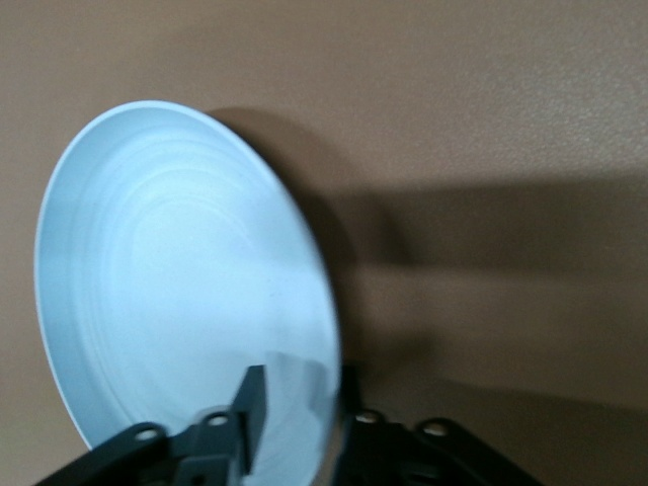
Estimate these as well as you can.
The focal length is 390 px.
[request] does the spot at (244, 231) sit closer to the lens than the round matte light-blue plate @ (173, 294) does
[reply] yes
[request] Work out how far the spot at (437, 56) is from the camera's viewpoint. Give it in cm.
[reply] 13.2 centimetres
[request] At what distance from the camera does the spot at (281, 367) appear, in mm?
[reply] 170 millimetres
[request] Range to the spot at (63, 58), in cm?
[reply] 23.7 centimetres
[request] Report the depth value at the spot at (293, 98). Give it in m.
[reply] 0.161 metres
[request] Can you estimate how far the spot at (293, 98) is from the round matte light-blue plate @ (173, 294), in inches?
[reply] 4.5 inches
